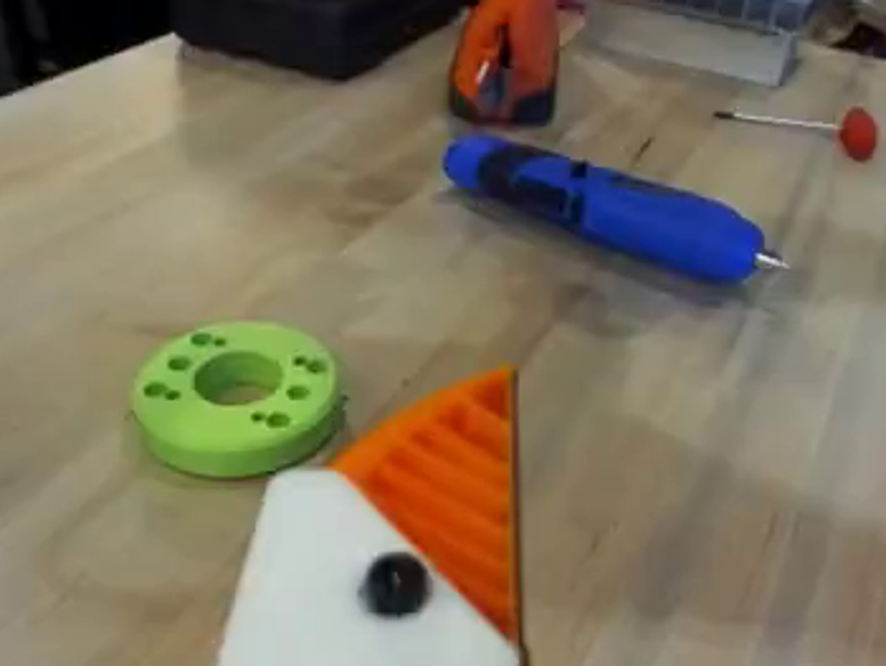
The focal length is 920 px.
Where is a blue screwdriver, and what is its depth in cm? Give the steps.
Pixel: (611, 203)
Edge pixels: (443, 159), (784, 264)
Apparent size = √((784 - 443)² + (264 - 159)²) = 357 px
Real size ≈ 21.9 cm
Distance from the camera = focal length · real size / apparent size = 920 · 21.9 / 357 = 56.4 cm
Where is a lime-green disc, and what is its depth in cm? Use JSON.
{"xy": [236, 393], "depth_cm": 42.4}
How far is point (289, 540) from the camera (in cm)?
13.8
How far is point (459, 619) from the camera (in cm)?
12.8
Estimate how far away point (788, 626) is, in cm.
34.9
